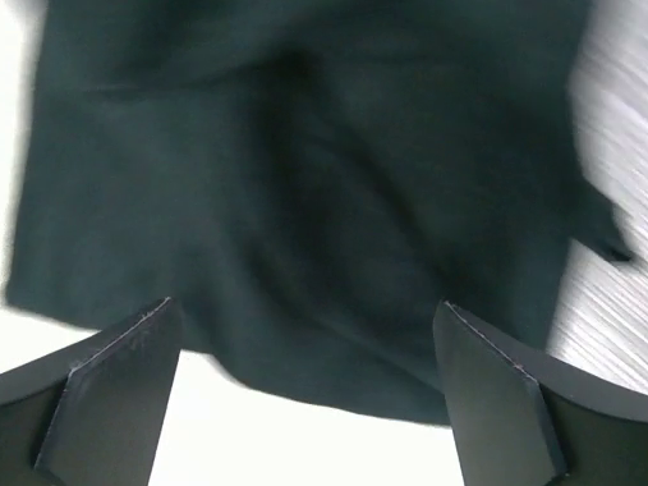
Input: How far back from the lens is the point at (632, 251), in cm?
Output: 20.4 cm
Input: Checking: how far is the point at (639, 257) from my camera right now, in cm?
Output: 20.4 cm
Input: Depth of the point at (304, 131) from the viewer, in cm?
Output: 21.0 cm
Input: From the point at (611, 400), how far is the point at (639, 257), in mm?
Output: 153 mm
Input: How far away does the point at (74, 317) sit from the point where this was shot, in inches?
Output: 9.7 in
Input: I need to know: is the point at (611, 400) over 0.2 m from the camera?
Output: No
